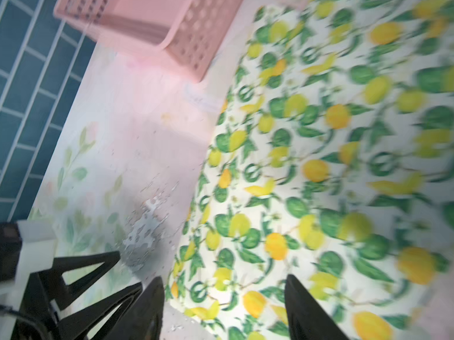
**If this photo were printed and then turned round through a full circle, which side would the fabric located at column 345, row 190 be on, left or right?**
right

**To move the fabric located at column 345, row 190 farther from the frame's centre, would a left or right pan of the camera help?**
left

